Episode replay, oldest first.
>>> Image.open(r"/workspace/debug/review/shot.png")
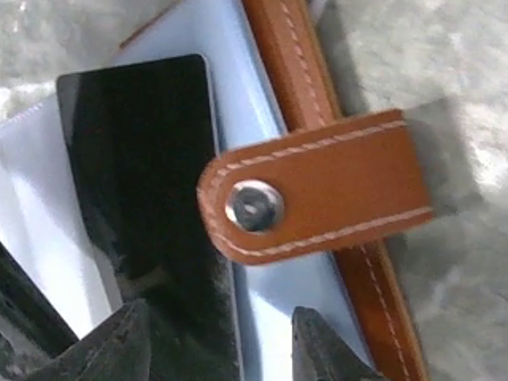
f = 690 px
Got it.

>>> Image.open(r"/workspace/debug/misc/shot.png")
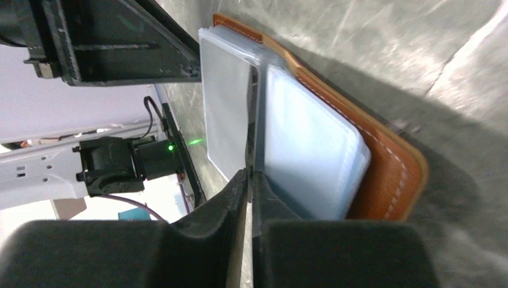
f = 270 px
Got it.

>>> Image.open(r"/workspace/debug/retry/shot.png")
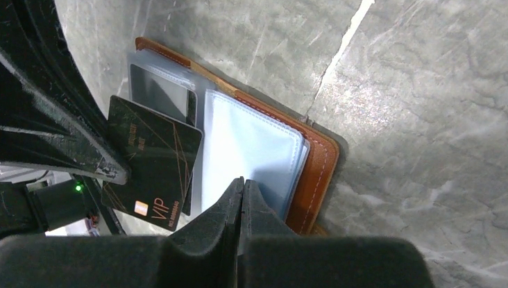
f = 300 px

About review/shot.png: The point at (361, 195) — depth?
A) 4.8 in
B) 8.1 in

A)

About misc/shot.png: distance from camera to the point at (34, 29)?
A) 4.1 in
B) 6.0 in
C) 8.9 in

B)

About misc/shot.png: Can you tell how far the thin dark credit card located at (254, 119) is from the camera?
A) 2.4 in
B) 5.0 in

B)

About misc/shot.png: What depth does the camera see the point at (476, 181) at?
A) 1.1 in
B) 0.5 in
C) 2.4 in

C)

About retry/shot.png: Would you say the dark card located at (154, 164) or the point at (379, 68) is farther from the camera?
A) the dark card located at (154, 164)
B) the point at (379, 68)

A)

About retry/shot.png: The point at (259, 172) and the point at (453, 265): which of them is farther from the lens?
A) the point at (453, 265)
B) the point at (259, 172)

B)

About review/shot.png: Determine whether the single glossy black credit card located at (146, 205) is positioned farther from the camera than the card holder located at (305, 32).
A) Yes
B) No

A)

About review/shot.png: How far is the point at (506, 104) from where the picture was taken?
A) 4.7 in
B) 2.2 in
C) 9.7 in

A)

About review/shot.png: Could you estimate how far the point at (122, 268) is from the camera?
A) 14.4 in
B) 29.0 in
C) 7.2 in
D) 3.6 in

C)

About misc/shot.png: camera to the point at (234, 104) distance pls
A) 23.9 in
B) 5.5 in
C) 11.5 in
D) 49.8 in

B)

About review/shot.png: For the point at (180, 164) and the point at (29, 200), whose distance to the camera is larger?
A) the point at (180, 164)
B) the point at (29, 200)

B)

